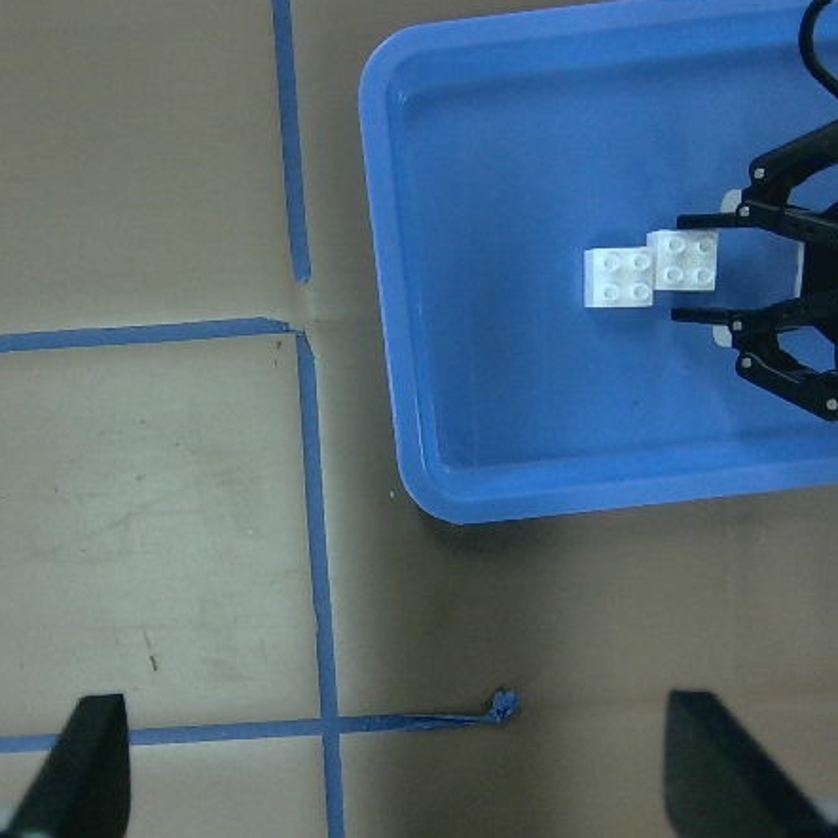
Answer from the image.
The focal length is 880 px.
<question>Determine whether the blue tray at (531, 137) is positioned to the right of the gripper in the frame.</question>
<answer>Yes.</answer>
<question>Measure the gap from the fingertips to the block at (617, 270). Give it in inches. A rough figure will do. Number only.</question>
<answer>14</answer>
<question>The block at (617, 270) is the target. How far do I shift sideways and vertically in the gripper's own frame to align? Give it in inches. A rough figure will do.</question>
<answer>right by 5, up by 3</answer>
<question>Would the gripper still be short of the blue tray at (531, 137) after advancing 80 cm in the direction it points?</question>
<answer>No.</answer>
